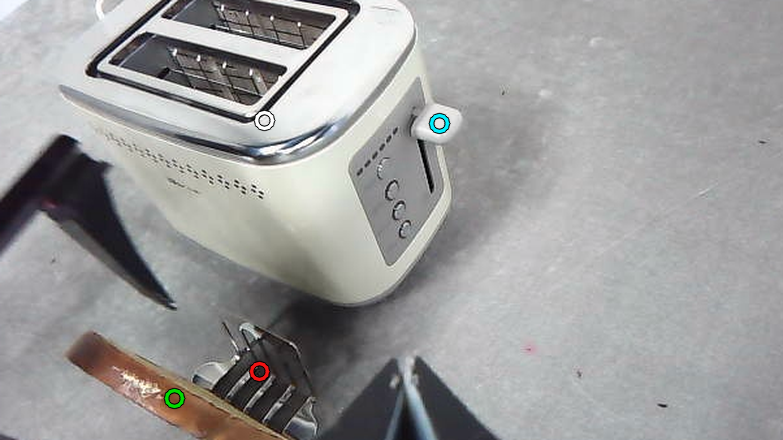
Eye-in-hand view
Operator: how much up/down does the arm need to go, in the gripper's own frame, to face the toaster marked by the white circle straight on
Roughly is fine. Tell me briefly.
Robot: Should be 26 millimeters up.
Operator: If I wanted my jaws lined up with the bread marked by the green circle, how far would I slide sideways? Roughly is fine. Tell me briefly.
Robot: It comes to 111 millimeters left.
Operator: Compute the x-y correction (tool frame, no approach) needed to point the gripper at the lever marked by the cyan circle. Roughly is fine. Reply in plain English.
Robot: Needs 20 millimeters right and 20 millimeters up to point at the lever marked by the cyan circle.
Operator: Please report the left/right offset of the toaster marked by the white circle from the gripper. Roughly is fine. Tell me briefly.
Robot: 79 millimeters left, roughly.
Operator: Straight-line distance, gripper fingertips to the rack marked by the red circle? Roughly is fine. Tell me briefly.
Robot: Around 334 millimeters, I'd say.
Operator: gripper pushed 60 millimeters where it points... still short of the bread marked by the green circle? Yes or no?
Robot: yes
